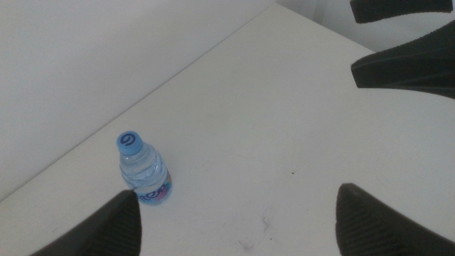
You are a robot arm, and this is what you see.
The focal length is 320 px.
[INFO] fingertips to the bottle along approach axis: 31.7 centimeters.
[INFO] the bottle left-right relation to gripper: Left.
